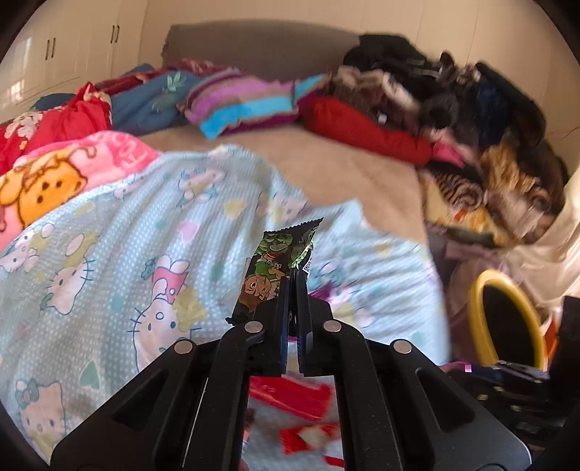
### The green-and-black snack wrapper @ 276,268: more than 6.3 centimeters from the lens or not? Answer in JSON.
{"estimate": true}

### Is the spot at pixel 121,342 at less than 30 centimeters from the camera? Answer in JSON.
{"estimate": true}

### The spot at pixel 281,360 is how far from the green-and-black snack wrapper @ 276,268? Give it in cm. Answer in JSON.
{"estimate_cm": 6.7}

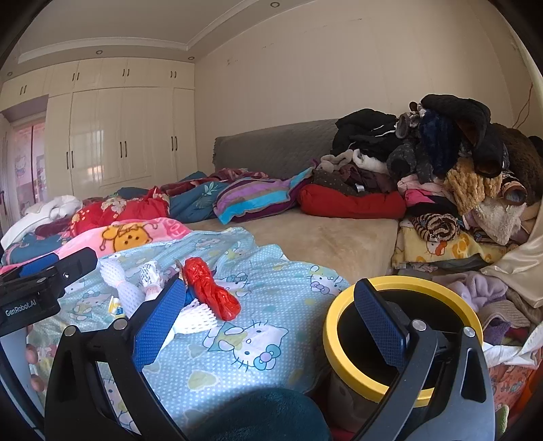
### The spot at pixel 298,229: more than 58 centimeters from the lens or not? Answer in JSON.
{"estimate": true}

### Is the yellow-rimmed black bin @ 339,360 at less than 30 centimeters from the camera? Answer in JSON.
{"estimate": true}

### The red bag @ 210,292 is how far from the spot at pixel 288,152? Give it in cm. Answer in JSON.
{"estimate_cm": 165.2}

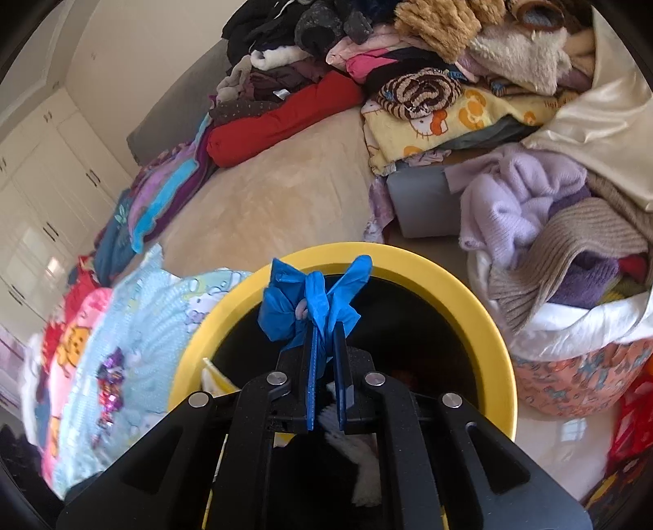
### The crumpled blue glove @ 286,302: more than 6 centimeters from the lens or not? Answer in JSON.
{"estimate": true}

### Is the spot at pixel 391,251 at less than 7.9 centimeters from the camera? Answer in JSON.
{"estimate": false}

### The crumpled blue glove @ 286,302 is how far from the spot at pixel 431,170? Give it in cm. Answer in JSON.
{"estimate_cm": 60.3}

